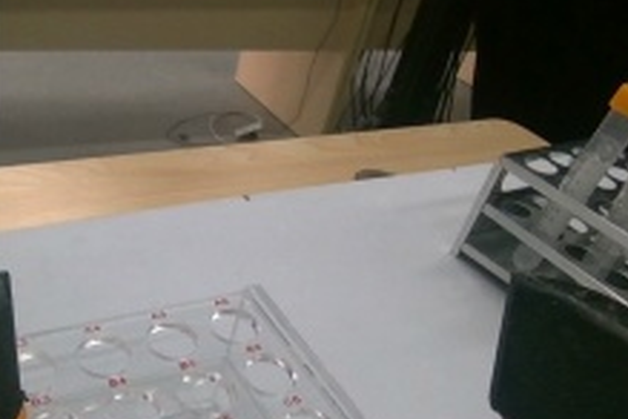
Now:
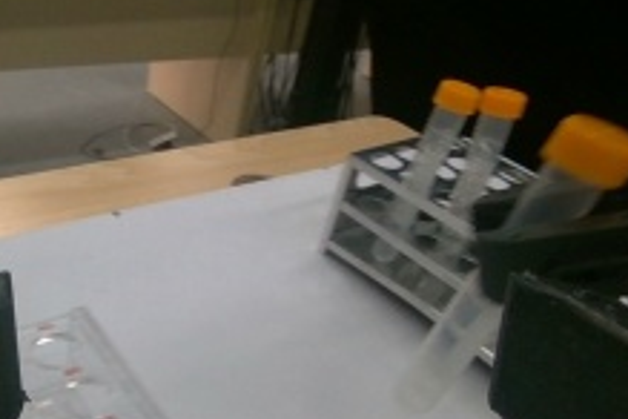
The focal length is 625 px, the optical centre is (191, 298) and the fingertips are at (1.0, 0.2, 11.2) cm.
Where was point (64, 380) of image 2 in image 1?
[245, 356]
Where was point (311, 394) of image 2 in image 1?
[451, 396]
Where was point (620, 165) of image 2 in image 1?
out of view
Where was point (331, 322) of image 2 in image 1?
[470, 325]
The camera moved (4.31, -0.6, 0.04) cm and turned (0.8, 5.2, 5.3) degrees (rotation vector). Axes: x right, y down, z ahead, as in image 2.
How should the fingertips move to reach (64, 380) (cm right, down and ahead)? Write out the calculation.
Same point in image 1: (245, 356)
Lens distortion: small
With the camera's turn undone = (245, 356) rotated by (-0.8, -5.2, -5.3) degrees = (194, 362)
Parallax in x = 194 − 64 = 130 px
Pixels from centre = 194 − 191 = 3 px
Depth = (focal length × move right − pixels from centre × move ahead) / parallax = (625 × 4.31 − 3 × 0.04) / 130 = (2693.75 − 0.12) / 130 = 2693.63 / 130 = 20.7 cm
Right of the camera = (x − centre x) × depth / focal length = (64 − 191) × 20.7 / 625 = -4.2 cm
Down from the camera = (y − centre y) × depth / focal length = (380 − 298) × 20.7 / 625 = 2.7 cm
Offset = (right, down, depth) − fingertips = (-4.2, 2.7, 20.7) − (1.0, 0.2, 11.2) = (-5.2, 2.5, 9.5) cm
Would closing now pinch that exact spot? no
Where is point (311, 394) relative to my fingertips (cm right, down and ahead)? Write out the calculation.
Same point in image 1: (451, 396)
Lens distortion: small
With the camera's turn undone = (451, 396) rotated by (-0.8, -5.2, -5.3) degrees = (395, 380)
Parallax in x = 395 − 311 = 84 px
Pixels from centre = 395 − 191 = 204 px
Depth = (focal length × move right − pixels from centre × move ahead) / parallax = (625 × 4.31 − 204 × 0.04) / 84 = (2693.75 − 8.16) / 84 = 2685.59 / 84 = 32.0 cm
Right of the camera = (x − centre x) × depth / focal length = (311 − 191) × 32.0 / 625 = 6.1 cm
Down from the camera = (y − centre y) × depth / focal length = (394 − 298) × 32.0 / 625 = 4.9 cm
Offset = (right, down, depth) − fingertips = (6.1, 4.9, 32.0) − (1.0, 0.2, 11.2) = (5.1, 4.7, 20.8) cm
Would closing now pinch that exact spot? no
